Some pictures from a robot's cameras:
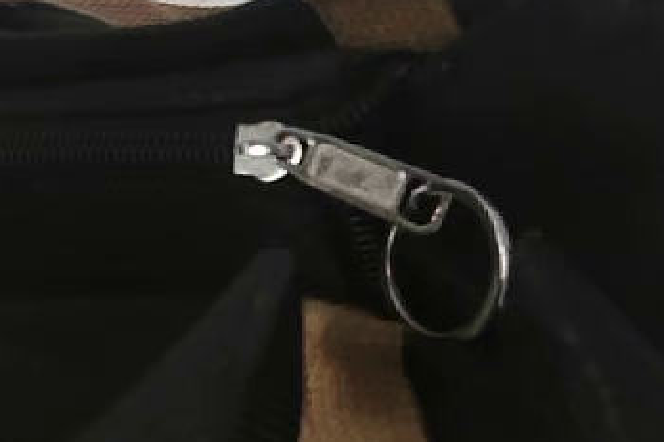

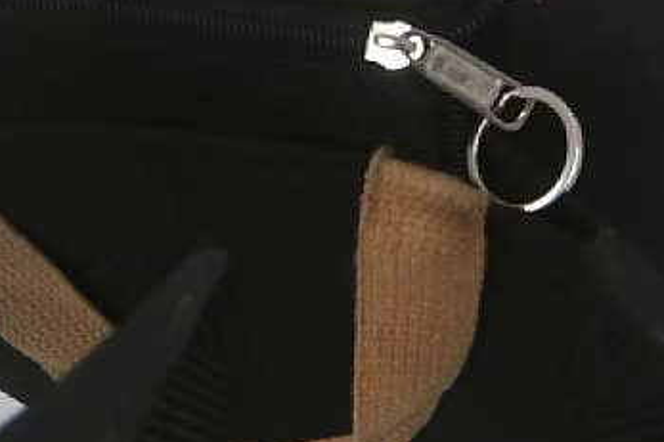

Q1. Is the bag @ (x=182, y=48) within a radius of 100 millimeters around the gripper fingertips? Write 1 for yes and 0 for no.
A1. 1

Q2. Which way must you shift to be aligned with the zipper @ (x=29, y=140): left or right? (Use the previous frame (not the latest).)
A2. left

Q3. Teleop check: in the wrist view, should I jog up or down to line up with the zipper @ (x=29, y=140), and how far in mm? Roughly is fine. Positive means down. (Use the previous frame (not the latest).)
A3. -13

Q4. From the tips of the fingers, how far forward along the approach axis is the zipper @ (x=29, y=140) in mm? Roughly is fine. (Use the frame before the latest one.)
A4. 29

